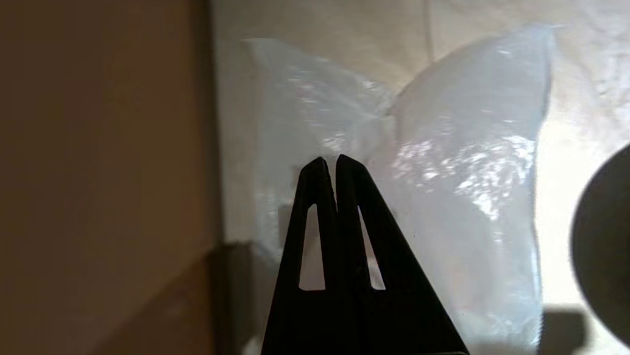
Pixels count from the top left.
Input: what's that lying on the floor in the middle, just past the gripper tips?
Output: It looks like a clear, crinkly plastic bag.
Input: How far does pixel (323, 96) lie from the point of view of this shot? Reply in plain English.
Output: Pixel (323, 96) sits 0.537 m from the camera.
Input: From where this photo was taken, how far away is pixel (590, 129)? Reply in plain English.
Output: Looking through the camera, pixel (590, 129) is about 0.468 m away.
Input: Checking: how far is the new bag at (456, 195) from my camera right now? Reply in plain English.
Output: The z-distance from the camera to the new bag at (456, 195) is 0.493 m.
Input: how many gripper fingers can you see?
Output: There are two gripper fingers in view.
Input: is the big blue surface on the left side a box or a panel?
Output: It's brown, not blue, and I can't tell which.
